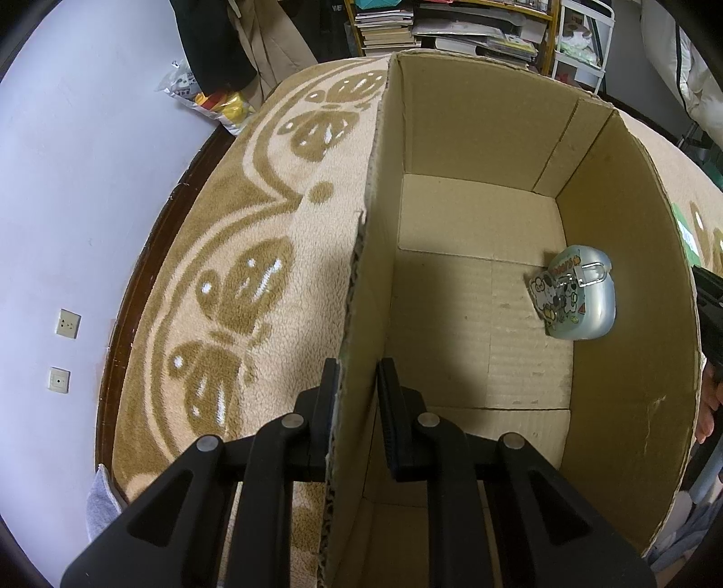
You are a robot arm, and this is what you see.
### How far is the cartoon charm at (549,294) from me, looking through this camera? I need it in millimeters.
145

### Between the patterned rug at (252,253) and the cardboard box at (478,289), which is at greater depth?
patterned rug

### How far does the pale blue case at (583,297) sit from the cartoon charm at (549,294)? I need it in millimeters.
33

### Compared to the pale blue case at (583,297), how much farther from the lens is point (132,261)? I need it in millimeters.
666

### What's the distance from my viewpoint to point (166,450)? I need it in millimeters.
195

